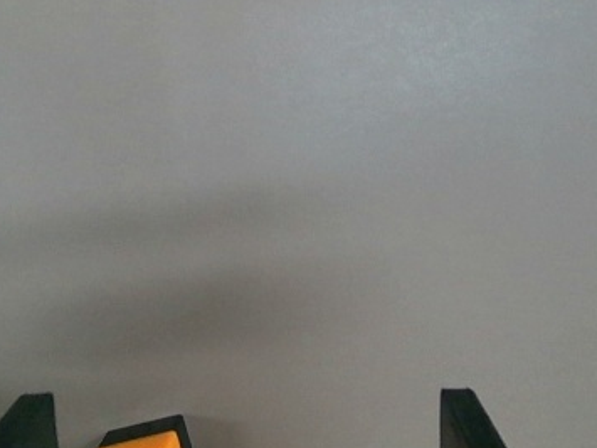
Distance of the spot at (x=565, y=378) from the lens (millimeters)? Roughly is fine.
567

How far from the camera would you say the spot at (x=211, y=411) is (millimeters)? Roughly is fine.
579

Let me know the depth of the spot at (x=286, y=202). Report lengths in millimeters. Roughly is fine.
545

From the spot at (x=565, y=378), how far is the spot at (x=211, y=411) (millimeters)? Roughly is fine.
305

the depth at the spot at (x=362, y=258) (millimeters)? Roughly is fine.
552

